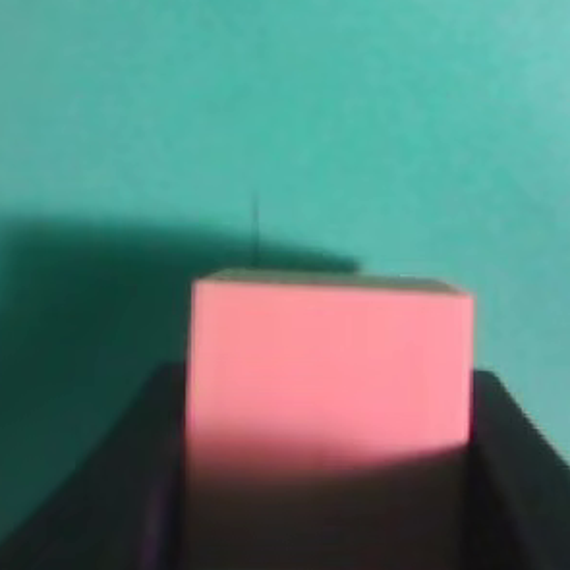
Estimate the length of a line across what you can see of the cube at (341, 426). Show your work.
Real size ≈ 3.0 cm
Endpoints: (185, 419), (467, 432)
Apparent size = √((467 - 185)² + (432 - 419)²) = 282 px
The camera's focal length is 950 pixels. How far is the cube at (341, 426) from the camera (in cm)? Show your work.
Distance = focal length × real size / apparent size = 950 × 3.0 / 282 = 10.1 cm
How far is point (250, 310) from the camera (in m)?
0.100
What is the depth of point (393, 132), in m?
0.142
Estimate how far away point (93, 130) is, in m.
0.148
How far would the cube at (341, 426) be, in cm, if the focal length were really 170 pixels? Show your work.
Distance = focal length × real size / apparent size = 170 × 3.0 / 282 = 1.8 cm
